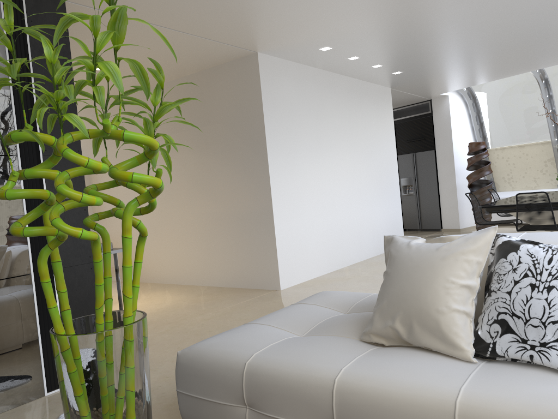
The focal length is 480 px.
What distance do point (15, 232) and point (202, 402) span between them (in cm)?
162

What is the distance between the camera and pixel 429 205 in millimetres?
10829

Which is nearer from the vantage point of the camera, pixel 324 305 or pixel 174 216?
pixel 324 305

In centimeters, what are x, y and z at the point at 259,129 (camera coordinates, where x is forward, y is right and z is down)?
(591, -24, -98)

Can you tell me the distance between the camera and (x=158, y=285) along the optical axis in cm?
719

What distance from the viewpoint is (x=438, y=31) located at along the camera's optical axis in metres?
5.70

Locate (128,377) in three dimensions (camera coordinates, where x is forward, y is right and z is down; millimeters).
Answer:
(1009, -313, 351)

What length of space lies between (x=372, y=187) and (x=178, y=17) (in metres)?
4.55

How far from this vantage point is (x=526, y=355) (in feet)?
5.54

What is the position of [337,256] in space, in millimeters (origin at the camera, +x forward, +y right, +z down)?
(7028, 852, 686)

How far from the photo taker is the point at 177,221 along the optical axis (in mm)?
6960

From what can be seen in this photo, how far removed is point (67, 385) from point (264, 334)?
1.50 metres

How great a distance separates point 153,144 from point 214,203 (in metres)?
5.53

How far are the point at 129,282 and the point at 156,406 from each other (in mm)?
2127

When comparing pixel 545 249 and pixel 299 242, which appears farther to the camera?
pixel 299 242

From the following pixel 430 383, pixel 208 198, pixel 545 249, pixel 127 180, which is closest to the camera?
pixel 127 180

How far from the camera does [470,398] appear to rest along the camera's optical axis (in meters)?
1.57

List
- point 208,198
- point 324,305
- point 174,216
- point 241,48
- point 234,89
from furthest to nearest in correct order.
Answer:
1. point 174,216
2. point 208,198
3. point 234,89
4. point 241,48
5. point 324,305

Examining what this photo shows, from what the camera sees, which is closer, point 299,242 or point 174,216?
point 299,242

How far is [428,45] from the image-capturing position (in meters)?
6.24

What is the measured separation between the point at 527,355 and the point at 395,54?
555 cm

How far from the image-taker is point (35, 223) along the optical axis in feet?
10.5

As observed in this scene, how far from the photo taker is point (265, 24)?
16.1ft
